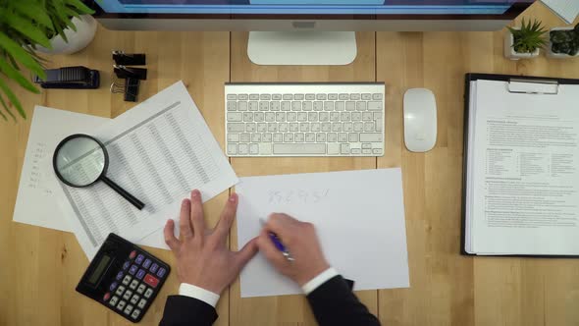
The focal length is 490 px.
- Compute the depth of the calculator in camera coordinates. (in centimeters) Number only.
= 86.0
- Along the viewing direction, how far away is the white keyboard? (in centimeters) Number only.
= 86.6
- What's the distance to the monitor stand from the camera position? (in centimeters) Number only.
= 87.6
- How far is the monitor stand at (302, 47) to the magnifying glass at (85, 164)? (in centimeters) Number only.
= 43.4
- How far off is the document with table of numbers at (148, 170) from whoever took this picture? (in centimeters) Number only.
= 87.5
